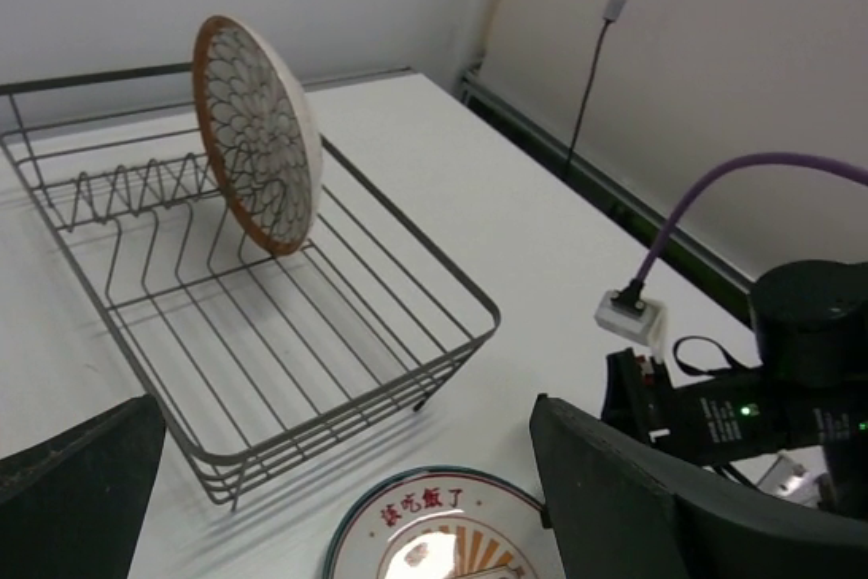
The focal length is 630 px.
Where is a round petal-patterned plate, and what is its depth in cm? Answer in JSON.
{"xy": [258, 128], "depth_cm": 55.9}
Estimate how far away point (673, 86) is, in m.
0.893
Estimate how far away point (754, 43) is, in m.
0.796
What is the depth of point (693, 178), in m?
0.916
